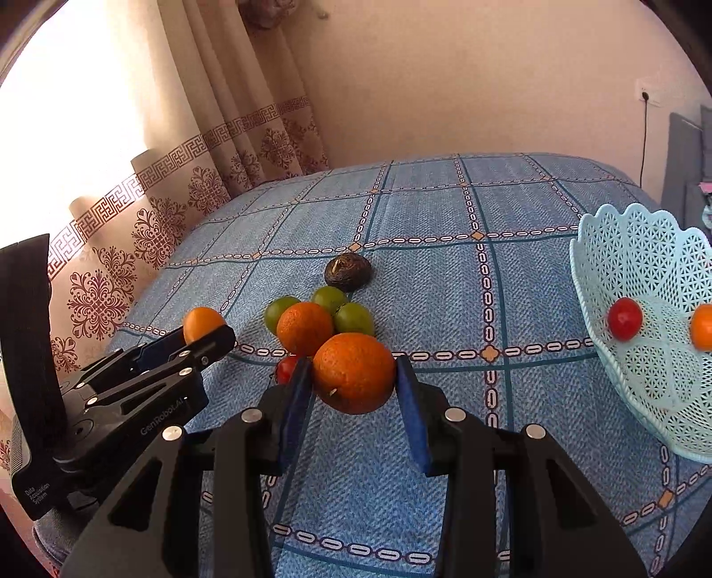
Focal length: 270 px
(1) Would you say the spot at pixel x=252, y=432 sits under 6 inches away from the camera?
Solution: yes
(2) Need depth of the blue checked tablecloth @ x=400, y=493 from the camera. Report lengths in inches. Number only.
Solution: 4.6
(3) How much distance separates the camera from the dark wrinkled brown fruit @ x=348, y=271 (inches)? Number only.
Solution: 9.0
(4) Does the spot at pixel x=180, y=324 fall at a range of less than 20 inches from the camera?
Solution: yes
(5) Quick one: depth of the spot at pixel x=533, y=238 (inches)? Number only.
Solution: 8.6
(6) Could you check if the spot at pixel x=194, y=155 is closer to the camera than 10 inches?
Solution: no
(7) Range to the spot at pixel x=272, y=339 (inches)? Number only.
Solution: 8.8
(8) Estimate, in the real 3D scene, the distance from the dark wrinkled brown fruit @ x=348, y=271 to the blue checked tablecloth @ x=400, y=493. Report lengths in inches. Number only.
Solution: 6.7
